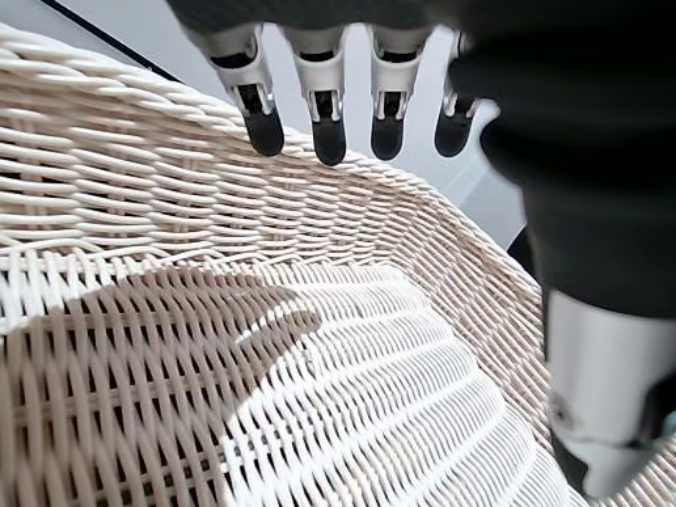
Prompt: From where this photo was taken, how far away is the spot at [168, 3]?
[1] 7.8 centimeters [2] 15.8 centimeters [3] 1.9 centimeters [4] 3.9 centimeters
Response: 1

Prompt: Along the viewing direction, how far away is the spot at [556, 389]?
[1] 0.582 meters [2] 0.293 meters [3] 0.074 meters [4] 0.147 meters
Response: 3

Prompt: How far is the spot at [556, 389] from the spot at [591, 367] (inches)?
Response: 0.4 inches.

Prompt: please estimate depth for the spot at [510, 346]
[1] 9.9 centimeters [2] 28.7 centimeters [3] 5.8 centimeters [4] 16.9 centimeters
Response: 2

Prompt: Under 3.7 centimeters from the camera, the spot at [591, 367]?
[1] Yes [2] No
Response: 2

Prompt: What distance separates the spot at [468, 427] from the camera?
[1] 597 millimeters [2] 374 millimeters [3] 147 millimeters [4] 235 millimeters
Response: 4

